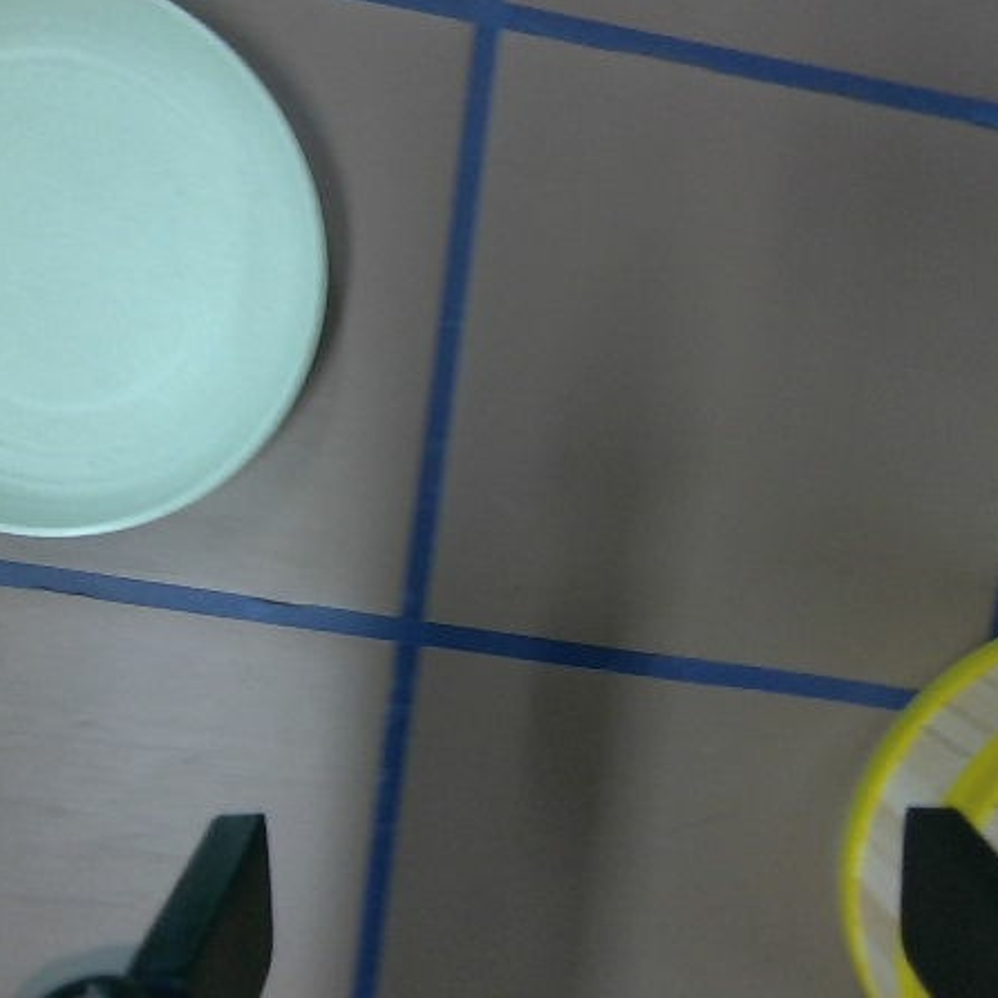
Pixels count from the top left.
I need the offset from my fingertips to the plate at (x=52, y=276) along my own left/right, up/down and forward/back axes. (in cm)
Left 19.7cm; up 10.4cm; forward 27.7cm.
